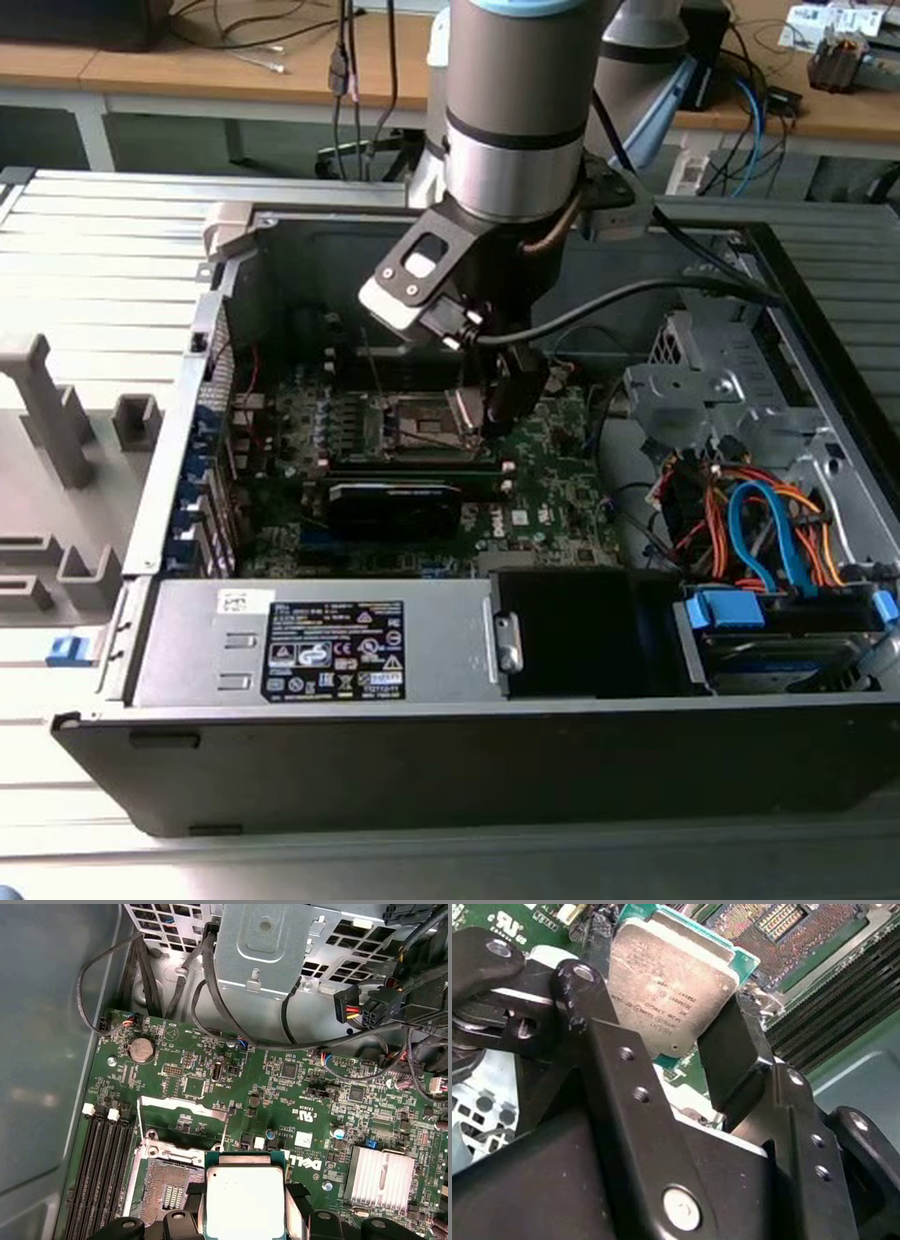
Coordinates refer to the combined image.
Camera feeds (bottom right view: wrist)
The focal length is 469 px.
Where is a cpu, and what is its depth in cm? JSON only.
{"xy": [671, 989], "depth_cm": 14.5}
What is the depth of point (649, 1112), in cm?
7.7
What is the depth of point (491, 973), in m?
0.10
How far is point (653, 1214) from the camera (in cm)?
6.1
